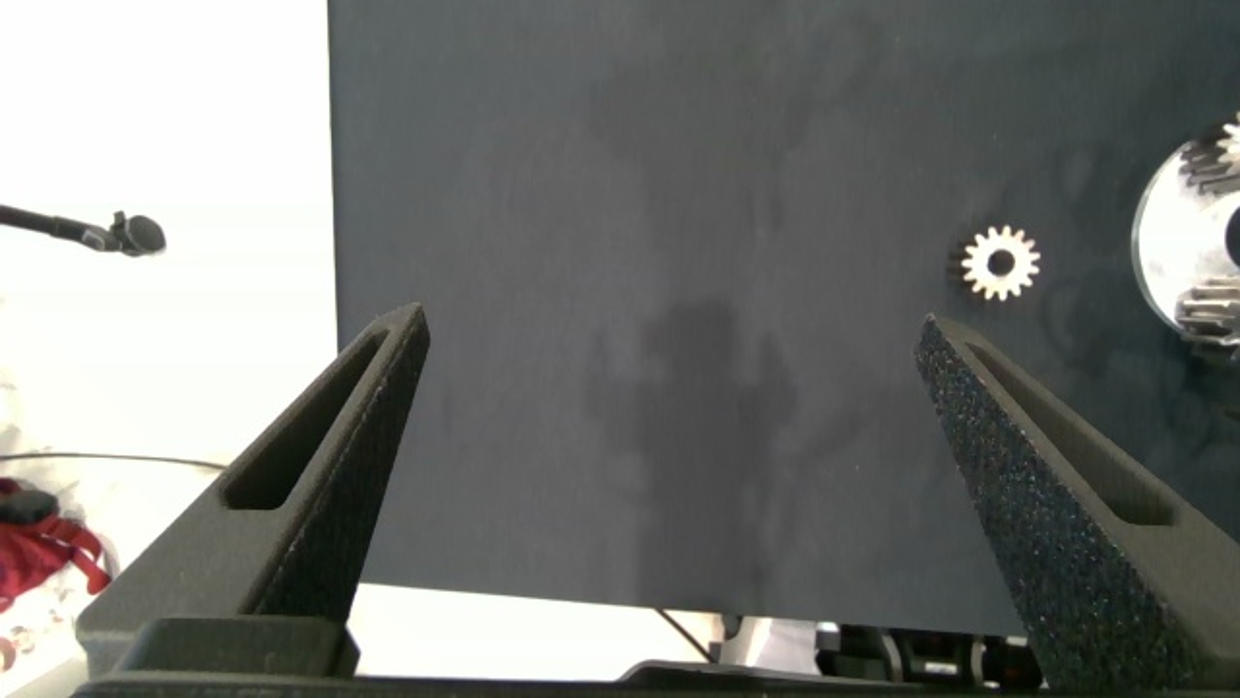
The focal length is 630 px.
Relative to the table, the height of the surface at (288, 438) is 333 mm.
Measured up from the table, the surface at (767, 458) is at 0 mm.
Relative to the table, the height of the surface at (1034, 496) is 321 mm.
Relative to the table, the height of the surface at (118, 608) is 359 mm.
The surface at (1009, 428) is 314 mm above the table.
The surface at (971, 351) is 296 mm above the table.
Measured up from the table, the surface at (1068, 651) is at 329 mm.
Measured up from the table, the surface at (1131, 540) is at 335 mm.
